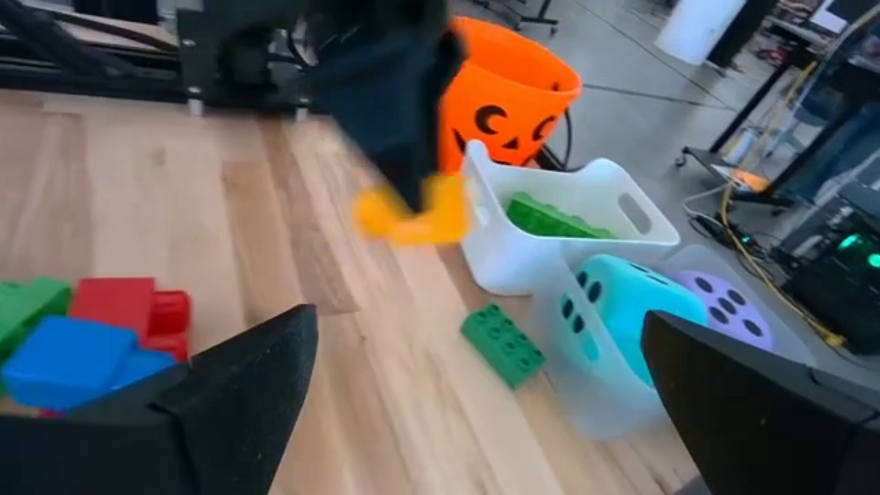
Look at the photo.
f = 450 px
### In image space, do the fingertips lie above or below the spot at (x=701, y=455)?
above

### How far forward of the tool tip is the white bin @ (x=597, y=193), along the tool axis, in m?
about 0.399 meters

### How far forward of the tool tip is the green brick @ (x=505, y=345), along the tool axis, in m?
about 0.196 meters

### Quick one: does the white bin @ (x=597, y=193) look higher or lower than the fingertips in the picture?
higher

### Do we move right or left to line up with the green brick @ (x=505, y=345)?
right

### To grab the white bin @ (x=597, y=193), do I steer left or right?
right

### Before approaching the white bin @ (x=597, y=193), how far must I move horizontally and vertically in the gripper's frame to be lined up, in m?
right 0.166 meters and down 0.063 meters

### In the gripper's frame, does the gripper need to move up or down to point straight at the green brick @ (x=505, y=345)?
down

